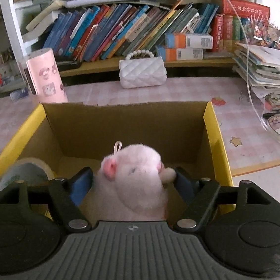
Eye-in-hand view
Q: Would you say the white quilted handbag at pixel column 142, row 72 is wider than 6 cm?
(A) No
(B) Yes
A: B
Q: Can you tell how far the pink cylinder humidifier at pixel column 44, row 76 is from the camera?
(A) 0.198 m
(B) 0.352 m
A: B
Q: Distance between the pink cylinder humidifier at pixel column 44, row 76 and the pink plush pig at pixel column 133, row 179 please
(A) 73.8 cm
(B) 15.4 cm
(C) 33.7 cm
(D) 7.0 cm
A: C
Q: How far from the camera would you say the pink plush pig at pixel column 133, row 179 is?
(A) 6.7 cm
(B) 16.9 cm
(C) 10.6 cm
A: C
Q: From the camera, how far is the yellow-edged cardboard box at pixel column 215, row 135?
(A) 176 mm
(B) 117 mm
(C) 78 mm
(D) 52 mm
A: A
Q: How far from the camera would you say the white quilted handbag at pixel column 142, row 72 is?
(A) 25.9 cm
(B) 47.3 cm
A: B
